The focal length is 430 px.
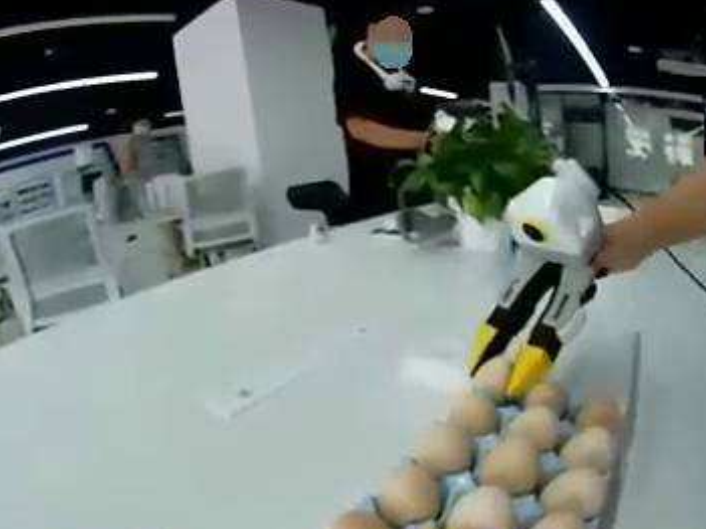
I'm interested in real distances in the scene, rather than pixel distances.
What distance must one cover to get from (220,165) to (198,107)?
0.656 m

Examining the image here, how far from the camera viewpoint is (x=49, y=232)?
4.832ft

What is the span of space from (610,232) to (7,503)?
2.030ft

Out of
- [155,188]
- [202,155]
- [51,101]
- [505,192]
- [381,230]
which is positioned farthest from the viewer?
[51,101]

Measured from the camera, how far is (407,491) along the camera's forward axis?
229 mm

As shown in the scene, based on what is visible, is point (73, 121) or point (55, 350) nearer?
point (55, 350)

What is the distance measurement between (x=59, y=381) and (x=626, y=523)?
684 millimetres

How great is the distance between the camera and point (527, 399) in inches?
12.71

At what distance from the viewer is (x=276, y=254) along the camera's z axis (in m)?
1.111

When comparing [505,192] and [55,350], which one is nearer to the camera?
[55,350]

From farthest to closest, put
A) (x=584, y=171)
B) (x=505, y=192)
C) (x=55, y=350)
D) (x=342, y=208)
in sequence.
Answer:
(x=342, y=208) > (x=505, y=192) > (x=55, y=350) > (x=584, y=171)

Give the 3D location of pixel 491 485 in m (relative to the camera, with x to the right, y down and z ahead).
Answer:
(0.094, 0.134, 0.235)

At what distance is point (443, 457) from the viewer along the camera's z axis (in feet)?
0.851

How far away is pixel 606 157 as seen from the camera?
591.6cm

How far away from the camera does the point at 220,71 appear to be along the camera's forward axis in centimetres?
327.6

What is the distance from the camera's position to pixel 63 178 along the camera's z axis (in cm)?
669.8

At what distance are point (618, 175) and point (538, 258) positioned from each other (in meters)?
6.946

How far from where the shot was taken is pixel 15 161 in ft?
17.713

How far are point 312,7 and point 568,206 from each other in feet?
12.911

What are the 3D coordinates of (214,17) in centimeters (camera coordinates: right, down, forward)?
(-108.2, -222.6, 314.7)

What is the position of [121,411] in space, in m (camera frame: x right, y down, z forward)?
(-0.262, 0.162, 0.413)

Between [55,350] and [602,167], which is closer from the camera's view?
[55,350]

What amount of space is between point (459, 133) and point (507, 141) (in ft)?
0.400
